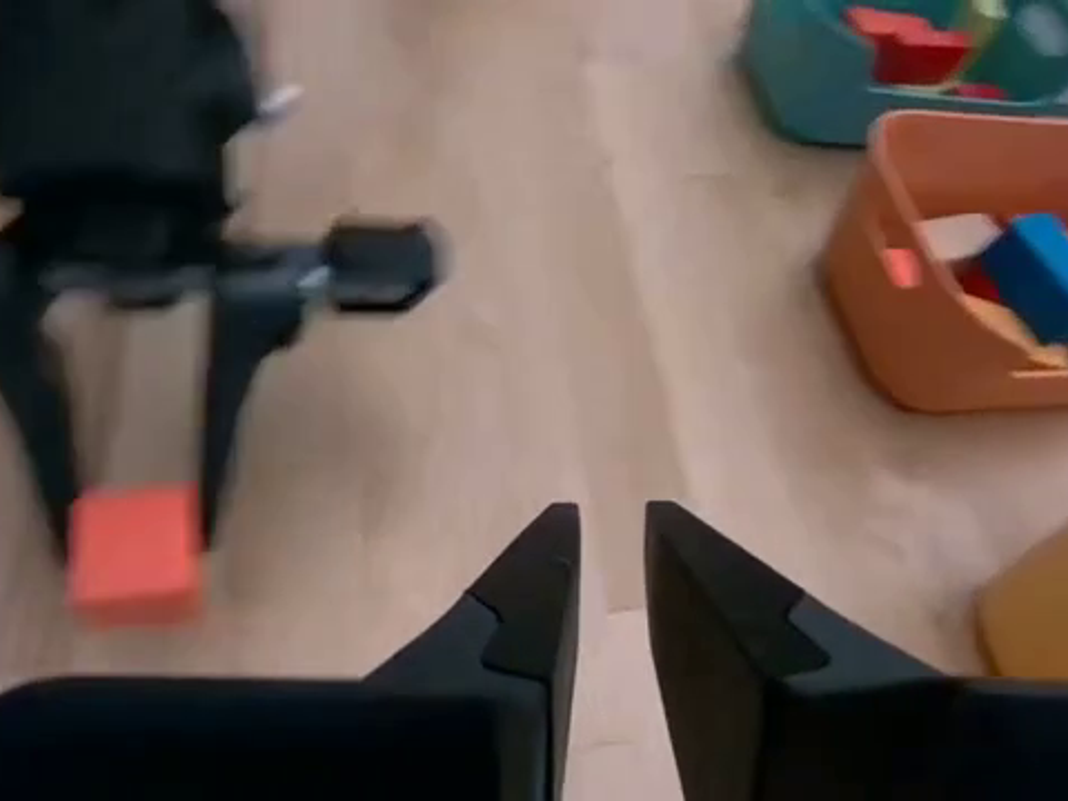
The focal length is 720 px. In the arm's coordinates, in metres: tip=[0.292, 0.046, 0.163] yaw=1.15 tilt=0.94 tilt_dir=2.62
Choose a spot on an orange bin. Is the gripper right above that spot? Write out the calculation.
Orange bin: at (1004, 167)
Where the gripper would land: (505, 720)
Offset right in the picture ~ 0.263 m
Offset up in the picture ~ 0.278 m
Picture right, in the arm's axes = (cos(yaw), sin(yaw)) = (cos(1.15), sin(1.15)) = (0.408, 0.913)
Picture up, in the arm's axes = (-sin(yaw), cos(yaw)) = (-0.913, 0.408)
Move = offset right * picture right + offset up * picture up = 0.263 * (0.408, 0.913) + 0.278 * (-0.913, 0.408) = (-0.147, 0.354) m
Goal = tip + move = (0.292, 0.046) + (-0.147, 0.354) = (0.145, 0.400) m
Distance to move = sqrt((-0.147)**2 + 0.354**2) = 0.383 m
Lined up (within 0.02 m)? 0.383 >= 0.02, so no
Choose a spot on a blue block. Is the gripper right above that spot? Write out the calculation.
Blue block: at (1062, 297)
Where the gripper would land: (505, 720)
Offset right in the picture ~ 0.260 m
Offset up in the picture ~ 0.186 m
Picture right, in the arm's axes = (cos(yaw), sin(yaw)) = (cos(1.15), sin(1.15)) = (0.408, 0.913)
Picture up, in the arm's axes = (-sin(yaw), cos(yaw)) = (-0.913, 0.408)
Move = offset right * picture right + offset up * picture up = 0.260 * (0.408, 0.913) + 0.186 * (-0.913, 0.408) = (-0.064, 0.313) m
Goal = tip + move = (0.292, 0.046) + (-0.064, 0.313) = (0.228, 0.359) m
Distance to move = sqrt((-0.064)**2 + 0.313**2) = 0.319 m
Lined up (within 0.02 m)? 0.319 >= 0.02, so no
